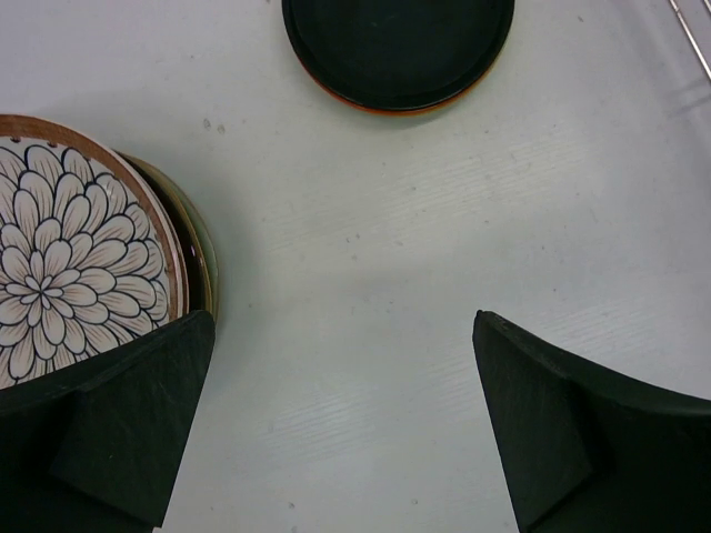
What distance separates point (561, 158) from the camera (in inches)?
11.93

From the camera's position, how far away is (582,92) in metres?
0.300

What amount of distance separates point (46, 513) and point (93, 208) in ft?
0.786

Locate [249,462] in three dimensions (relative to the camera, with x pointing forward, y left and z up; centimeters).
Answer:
(32.5, 8.2, -14.3)

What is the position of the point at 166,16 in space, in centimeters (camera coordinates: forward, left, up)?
(31.3, 14.0, 18.7)

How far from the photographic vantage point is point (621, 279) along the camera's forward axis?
304 mm

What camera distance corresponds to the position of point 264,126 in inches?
12.32

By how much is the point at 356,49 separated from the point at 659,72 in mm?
210

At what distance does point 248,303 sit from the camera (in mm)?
319

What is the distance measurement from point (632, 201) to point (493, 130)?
10.9 centimetres

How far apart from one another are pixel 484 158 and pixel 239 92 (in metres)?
0.183

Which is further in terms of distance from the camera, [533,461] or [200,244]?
[200,244]

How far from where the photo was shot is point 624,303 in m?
0.305

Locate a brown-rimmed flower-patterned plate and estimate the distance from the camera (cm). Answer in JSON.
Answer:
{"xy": [67, 279], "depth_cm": 27.6}

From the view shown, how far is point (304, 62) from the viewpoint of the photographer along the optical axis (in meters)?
0.279

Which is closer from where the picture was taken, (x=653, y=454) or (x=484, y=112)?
(x=653, y=454)

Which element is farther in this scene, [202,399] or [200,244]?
[202,399]

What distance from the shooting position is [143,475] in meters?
0.103
